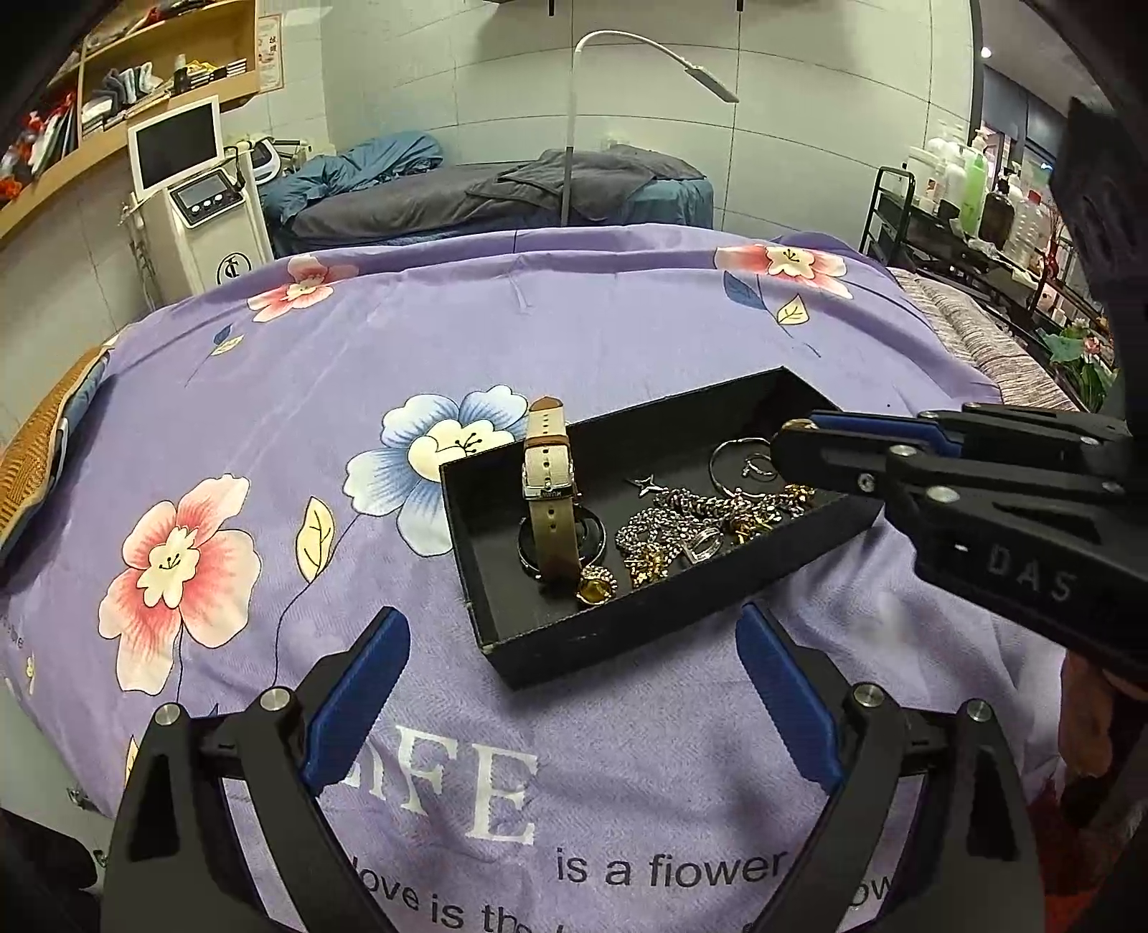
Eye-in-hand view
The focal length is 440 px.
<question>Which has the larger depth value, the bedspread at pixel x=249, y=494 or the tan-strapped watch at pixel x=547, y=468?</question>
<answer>the bedspread</answer>
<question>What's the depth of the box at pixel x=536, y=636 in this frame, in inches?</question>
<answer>about 5 in</answer>
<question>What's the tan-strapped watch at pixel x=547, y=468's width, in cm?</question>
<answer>about 2 cm</answer>
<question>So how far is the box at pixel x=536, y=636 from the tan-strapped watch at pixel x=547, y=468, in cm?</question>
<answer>about 6 cm</answer>
